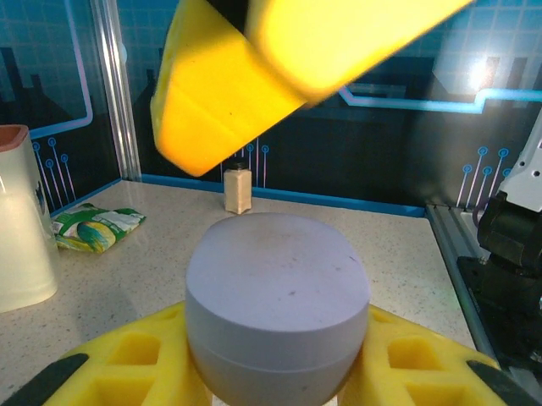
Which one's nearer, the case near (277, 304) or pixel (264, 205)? The case near (277, 304).
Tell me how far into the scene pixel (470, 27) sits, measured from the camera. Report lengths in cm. ~57.0 centimeters.
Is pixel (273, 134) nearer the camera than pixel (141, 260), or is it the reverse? Pixel (141, 260).
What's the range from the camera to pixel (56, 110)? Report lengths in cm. ~65.4 centimeters.
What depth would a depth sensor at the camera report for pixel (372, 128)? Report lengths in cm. ~67.9 centimeters.
